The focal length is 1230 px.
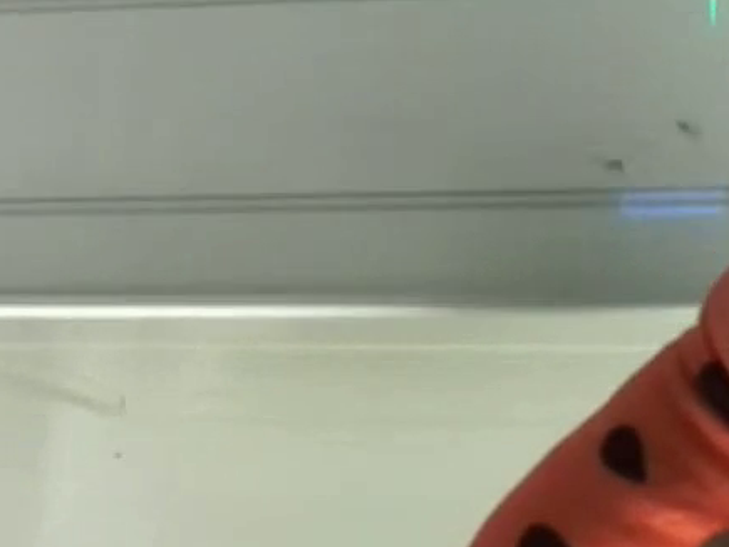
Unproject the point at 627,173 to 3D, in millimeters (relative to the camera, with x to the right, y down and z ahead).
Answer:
(51, -20, 236)

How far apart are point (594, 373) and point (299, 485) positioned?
0.103 m

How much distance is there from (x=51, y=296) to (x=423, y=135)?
8.2cm

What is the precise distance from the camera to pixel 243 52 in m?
0.273

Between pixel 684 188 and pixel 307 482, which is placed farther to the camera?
pixel 307 482

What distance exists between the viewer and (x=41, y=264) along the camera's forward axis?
27.1cm

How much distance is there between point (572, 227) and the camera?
0.776ft

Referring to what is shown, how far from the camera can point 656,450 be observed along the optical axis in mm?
161

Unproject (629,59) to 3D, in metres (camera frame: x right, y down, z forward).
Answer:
(0.053, -0.043, 0.243)

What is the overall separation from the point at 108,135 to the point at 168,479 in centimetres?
17.8

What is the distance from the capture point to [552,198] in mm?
240

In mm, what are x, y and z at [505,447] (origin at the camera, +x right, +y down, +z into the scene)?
(45, 55, 389)

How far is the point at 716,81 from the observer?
0.235m

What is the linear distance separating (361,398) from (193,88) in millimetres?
162

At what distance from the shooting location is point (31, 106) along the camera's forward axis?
285mm

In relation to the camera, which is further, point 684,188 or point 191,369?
point 191,369

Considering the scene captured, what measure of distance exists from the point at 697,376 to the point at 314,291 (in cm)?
10.5

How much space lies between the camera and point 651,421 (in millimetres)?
163

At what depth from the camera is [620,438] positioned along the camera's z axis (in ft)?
0.547
